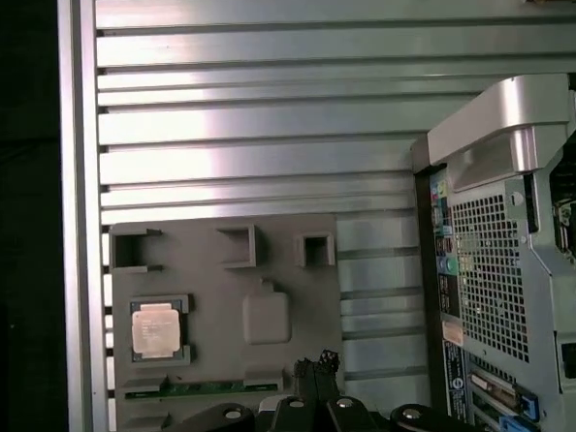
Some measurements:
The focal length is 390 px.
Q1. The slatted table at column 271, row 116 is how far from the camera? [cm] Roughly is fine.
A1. 39 centimetres

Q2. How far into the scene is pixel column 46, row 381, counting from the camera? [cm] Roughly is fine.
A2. 114 centimetres

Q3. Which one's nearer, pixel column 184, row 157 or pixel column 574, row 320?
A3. Pixel column 574, row 320

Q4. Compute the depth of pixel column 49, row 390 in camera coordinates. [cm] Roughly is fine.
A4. 114 centimetres

